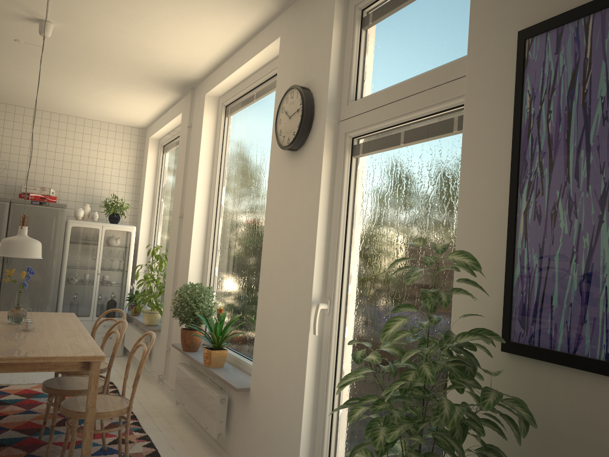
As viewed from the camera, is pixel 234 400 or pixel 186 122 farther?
pixel 186 122

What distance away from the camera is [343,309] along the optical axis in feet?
8.62

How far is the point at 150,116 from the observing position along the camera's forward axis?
20.7 ft

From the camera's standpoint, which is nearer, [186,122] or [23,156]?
[186,122]

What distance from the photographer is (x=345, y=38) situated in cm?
281

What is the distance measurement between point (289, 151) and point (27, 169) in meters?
4.59

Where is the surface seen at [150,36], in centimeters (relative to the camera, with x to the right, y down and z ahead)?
(-115, -140, 393)

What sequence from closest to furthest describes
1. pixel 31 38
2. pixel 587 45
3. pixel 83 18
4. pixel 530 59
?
pixel 587 45 < pixel 530 59 < pixel 83 18 < pixel 31 38

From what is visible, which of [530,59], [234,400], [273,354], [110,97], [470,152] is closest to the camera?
[530,59]

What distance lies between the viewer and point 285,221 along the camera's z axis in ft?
9.98

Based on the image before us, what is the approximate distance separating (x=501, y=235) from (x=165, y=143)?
18.5 feet

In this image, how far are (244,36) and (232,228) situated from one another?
148 cm

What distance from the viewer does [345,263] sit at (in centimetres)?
265

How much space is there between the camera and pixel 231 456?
3.37 meters

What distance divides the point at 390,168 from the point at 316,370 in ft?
3.57

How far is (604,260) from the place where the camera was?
4.42 ft

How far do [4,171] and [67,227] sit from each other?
1036mm

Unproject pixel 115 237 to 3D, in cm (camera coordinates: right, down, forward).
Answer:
(-229, 16, 637)

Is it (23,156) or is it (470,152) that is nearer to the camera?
(470,152)

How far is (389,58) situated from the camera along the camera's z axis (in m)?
2.50

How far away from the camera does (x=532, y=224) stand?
1.55 metres

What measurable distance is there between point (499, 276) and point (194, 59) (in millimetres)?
3412

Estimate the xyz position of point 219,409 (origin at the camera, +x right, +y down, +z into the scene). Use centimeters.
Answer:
(-55, 119, 341)
